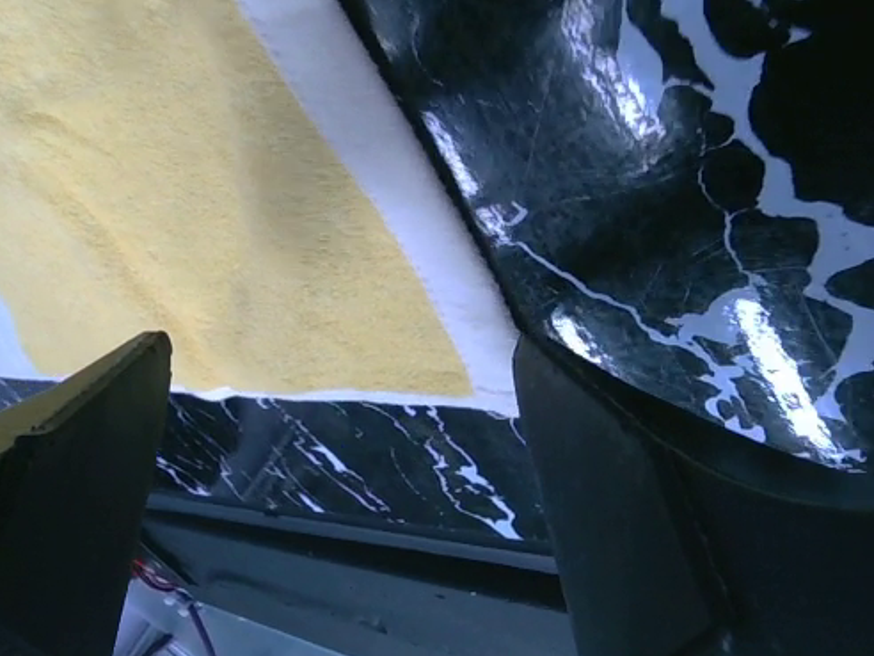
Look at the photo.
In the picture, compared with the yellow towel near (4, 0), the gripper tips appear lower.
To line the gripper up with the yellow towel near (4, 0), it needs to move 3 inches to the left.
